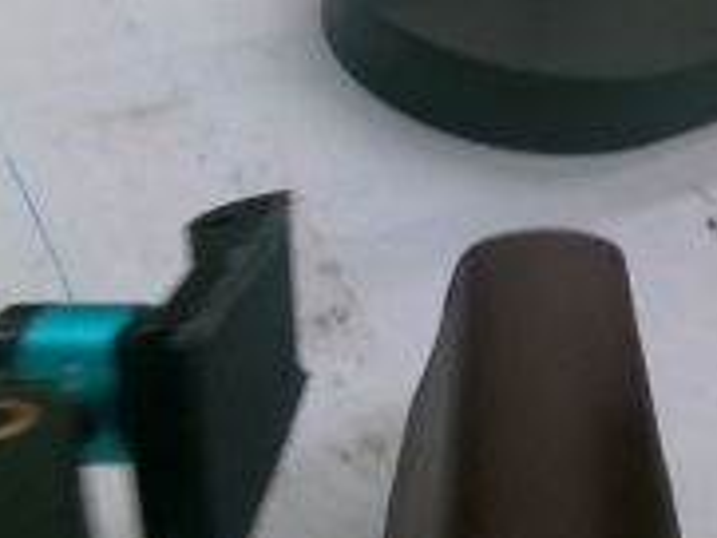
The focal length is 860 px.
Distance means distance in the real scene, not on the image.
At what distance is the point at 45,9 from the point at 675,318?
0.234 m

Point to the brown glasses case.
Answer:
[540, 504]

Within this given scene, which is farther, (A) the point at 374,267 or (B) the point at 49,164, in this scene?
(B) the point at 49,164

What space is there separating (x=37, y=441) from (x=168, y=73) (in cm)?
23.4

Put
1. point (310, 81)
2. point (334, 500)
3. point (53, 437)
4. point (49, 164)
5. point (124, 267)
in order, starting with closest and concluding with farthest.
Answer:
point (53, 437)
point (334, 500)
point (124, 267)
point (49, 164)
point (310, 81)

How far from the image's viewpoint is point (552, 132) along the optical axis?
25.8 centimetres

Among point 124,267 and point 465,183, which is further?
point 465,183

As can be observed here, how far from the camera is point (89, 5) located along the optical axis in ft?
1.019

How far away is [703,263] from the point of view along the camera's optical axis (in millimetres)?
236

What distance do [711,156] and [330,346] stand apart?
0.145 m

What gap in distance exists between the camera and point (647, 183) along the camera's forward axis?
25.8cm

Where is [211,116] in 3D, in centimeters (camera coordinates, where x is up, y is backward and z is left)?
(4.7, -27.1, 4.4)

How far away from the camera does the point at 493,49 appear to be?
303 mm

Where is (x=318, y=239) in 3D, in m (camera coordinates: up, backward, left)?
(0.008, -0.237, 0.010)

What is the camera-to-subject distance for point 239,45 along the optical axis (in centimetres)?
29.7

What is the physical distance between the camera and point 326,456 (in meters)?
0.192

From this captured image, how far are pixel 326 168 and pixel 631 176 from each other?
0.309ft

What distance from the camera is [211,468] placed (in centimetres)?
8.0
